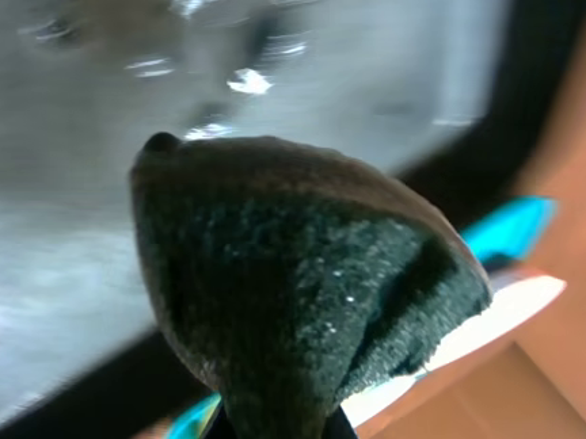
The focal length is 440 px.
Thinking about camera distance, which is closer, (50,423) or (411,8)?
(411,8)

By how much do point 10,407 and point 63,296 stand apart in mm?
69

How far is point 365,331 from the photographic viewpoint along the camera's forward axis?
2.81 inches

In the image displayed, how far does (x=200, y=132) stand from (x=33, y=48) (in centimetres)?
4.1

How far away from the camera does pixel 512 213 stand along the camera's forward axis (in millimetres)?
282

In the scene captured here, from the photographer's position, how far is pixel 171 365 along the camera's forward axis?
16.5cm

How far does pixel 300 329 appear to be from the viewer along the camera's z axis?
0.217 ft

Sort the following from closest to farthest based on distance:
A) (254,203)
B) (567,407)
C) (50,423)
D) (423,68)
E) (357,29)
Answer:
(254,203) < (357,29) < (423,68) < (50,423) < (567,407)

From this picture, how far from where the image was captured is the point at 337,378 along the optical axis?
0.07 meters

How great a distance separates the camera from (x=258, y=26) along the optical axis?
0.314 feet

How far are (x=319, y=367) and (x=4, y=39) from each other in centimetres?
7.5

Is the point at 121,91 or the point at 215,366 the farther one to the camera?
the point at 121,91

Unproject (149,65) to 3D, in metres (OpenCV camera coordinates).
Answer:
(-0.029, -0.031, 0.089)

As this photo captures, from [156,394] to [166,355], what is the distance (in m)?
0.01

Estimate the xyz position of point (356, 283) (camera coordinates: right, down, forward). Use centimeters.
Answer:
(1.0, 1.0, 6.9)

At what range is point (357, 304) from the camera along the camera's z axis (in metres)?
0.07

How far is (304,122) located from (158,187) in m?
0.07

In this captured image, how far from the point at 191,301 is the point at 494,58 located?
13.3 centimetres

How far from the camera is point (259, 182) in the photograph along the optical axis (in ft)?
0.22

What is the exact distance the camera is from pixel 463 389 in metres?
1.06

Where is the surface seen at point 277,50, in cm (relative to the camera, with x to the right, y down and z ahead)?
(-0.4, -3.9, 10.3)

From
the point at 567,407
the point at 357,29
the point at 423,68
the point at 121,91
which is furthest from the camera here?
the point at 567,407

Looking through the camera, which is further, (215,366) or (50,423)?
(50,423)
